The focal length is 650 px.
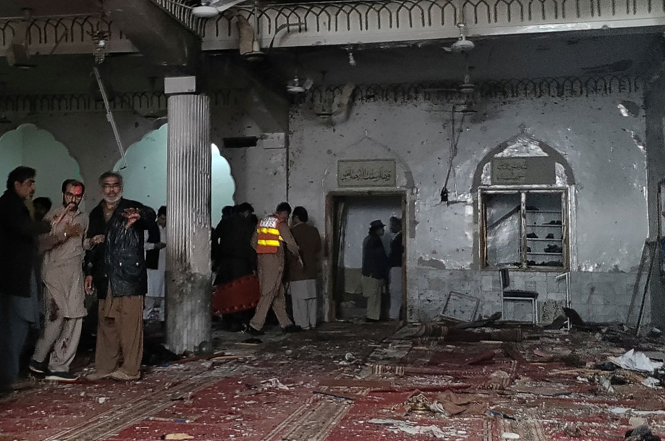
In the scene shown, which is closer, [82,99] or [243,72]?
[243,72]

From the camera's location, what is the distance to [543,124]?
8.45m

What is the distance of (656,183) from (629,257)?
108 centimetres

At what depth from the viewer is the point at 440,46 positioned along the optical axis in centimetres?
666

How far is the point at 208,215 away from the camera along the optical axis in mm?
6194

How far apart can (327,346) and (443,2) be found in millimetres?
3543

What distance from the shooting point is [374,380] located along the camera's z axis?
4866 millimetres

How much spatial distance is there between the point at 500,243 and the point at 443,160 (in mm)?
2105

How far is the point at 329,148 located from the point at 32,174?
4.86 m

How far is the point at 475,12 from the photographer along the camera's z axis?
6.07m

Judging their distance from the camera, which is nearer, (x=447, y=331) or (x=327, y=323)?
(x=447, y=331)

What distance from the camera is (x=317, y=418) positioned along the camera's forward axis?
3792 mm

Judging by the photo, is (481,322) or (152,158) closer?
(481,322)

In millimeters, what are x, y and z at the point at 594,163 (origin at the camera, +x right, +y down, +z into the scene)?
(3372, -738, 8322)

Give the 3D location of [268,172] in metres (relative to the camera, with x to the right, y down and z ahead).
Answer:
(-0.89, -0.67, 9.05)

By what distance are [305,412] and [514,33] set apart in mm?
4017

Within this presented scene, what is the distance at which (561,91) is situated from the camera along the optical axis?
8.42 m

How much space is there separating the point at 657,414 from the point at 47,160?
10165 mm

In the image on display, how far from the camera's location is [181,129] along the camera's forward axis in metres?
6.09

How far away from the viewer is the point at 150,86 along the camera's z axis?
9.11 metres

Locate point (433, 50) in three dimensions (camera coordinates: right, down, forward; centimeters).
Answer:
(112, -189, 720)

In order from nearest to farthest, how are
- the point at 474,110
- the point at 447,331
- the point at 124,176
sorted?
the point at 447,331 < the point at 474,110 < the point at 124,176

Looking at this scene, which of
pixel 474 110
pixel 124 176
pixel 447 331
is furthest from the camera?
pixel 124 176
